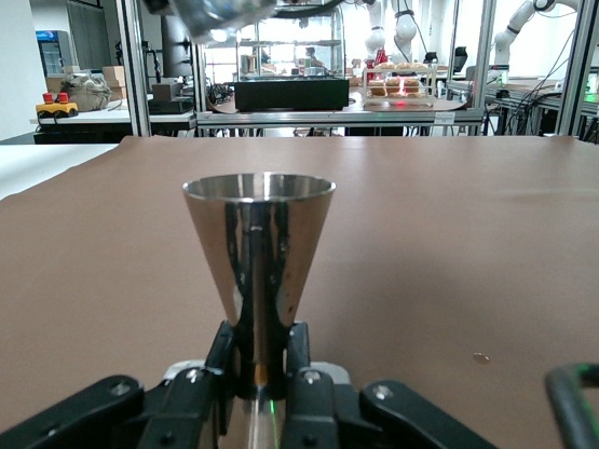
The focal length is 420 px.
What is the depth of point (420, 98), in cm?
191.5
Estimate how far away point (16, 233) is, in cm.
53.8
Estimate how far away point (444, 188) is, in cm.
69.4
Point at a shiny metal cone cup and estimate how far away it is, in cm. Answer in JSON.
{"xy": [258, 221], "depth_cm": 11.0}
